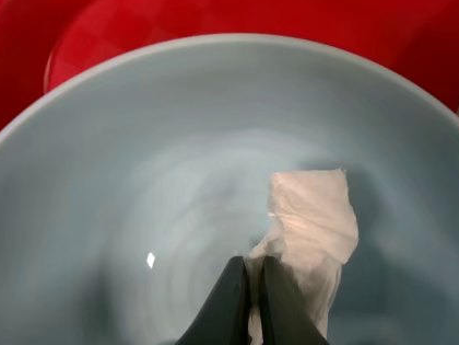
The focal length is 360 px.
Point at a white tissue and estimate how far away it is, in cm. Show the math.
Position in the image: (312, 239)
Edge pixels: (268, 233), (347, 258)
Apparent span = sqrt((347 - 268)**2 + (258 - 233)**2) = 83 px
Real span ~ 2.5 cm
Distance = focal length * real span / apparent span = 360 * 2.5 / 83 = 10.8 cm
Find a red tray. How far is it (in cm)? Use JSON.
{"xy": [413, 7], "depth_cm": 12.2}
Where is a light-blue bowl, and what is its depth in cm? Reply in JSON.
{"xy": [102, 209], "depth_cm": 10.3}
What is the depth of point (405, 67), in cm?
12.0
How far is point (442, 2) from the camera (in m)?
0.122
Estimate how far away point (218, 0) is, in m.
0.120
